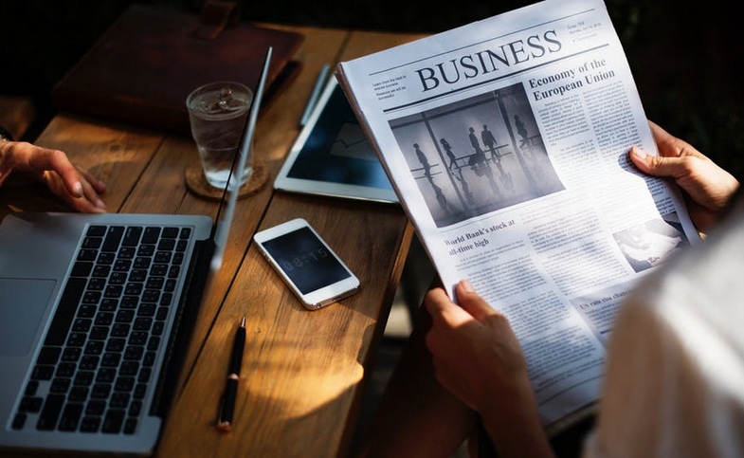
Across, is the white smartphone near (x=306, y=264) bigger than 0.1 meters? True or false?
false
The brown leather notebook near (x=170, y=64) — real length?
about 0.33 meters
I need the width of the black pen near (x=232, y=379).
about 0.01 meters
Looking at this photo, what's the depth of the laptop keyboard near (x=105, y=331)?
about 1.19 meters
